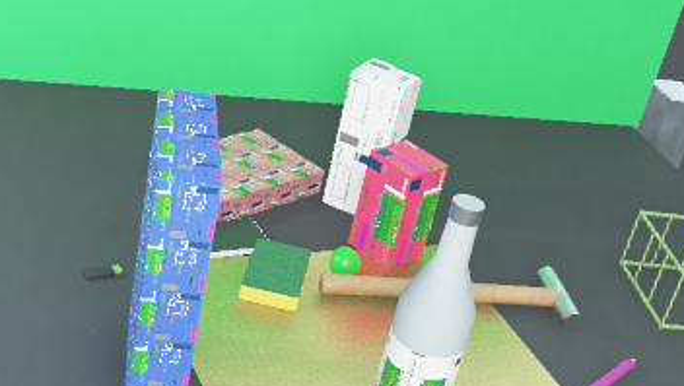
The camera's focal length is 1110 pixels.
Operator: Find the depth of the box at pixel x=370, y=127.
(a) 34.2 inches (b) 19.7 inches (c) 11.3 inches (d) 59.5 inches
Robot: (d)
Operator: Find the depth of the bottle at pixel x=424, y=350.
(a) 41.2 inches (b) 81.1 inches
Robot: (a)
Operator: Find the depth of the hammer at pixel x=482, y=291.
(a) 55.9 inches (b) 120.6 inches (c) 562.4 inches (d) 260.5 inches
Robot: (a)
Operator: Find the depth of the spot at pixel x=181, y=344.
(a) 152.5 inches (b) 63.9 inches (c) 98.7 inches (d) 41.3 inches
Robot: (d)
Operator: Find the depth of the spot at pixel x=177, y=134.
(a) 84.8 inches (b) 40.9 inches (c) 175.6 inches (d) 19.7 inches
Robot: (b)
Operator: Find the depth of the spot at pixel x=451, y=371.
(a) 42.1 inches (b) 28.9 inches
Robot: (a)
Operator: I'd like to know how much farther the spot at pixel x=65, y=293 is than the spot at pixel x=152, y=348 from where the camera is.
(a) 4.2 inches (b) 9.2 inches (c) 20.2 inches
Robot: (b)
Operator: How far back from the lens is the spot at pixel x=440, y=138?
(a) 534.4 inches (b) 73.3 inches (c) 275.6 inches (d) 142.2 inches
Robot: (b)
